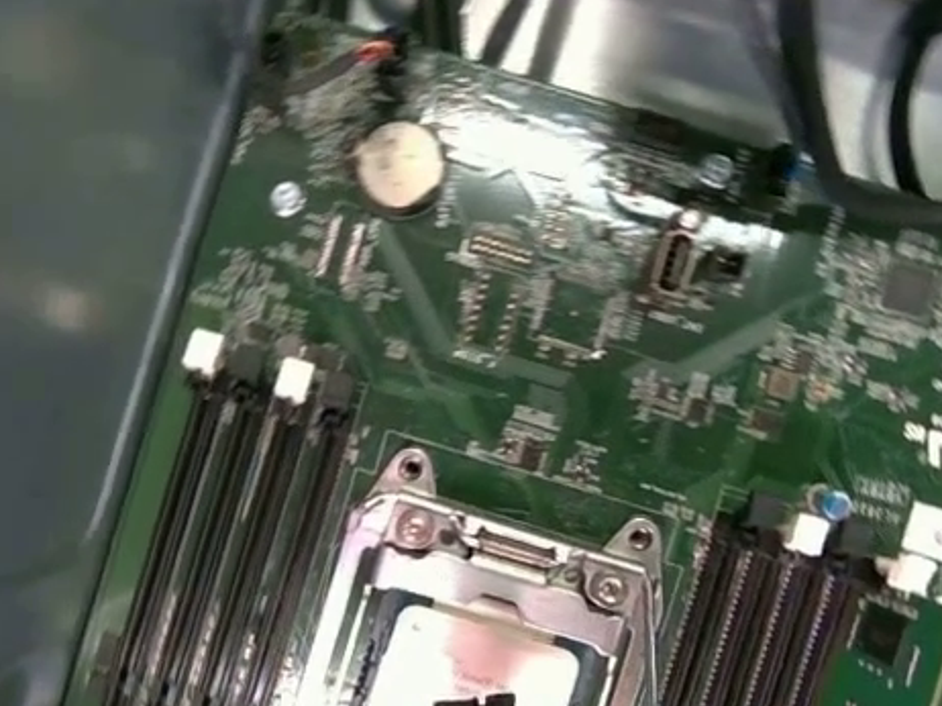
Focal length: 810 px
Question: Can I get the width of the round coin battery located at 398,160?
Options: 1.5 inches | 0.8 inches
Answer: 0.8 inches

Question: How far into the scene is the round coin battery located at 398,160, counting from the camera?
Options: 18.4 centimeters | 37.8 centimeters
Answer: 18.4 centimeters

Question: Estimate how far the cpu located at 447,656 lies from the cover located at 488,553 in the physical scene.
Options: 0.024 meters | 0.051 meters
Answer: 0.024 meters

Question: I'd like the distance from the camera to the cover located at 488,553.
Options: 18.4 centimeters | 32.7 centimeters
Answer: 18.4 centimeters

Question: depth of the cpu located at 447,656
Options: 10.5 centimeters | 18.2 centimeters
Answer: 18.2 centimeters

